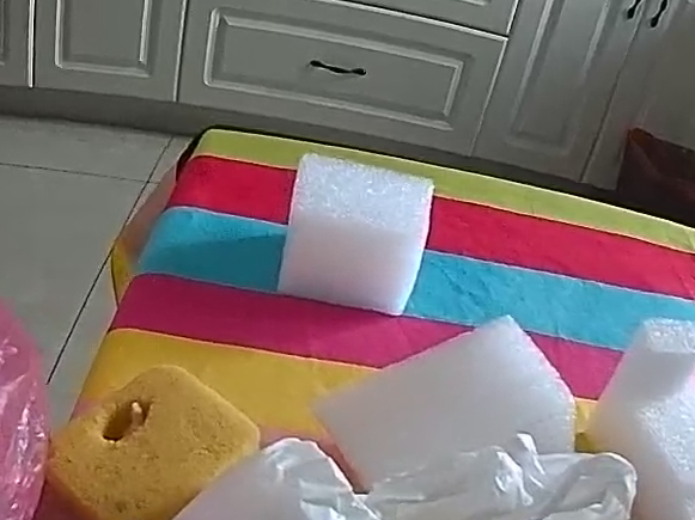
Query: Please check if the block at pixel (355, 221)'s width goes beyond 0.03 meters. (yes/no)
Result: yes
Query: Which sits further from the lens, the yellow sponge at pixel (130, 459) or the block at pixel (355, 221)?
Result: Comparing the block at pixel (355, 221) with the yellow sponge at pixel (130, 459), the object at greater depth is the block.
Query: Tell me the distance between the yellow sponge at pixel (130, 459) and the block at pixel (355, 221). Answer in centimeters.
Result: The yellow sponge at pixel (130, 459) and the block at pixel (355, 221) sit about 16.1 centimeters from each other.
